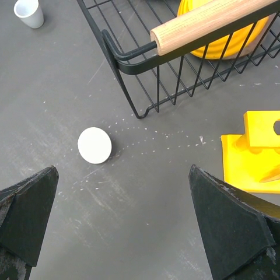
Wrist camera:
* **distance from camera to the spot at (83, 82):** 0.38 meters
* **dist the spot at (20, 119) to the spot at (228, 60):** 0.34 meters
* **the spot at (17, 35) range from camera:** 0.42 meters
* **depth of the spot at (20, 119):** 0.37 meters
* **camera range to the spot at (39, 245):** 0.12 meters
* **camera-to-spot at (108, 120) distance:** 0.35 meters
* **the spot at (228, 60) depth (from camera):** 0.36 meters
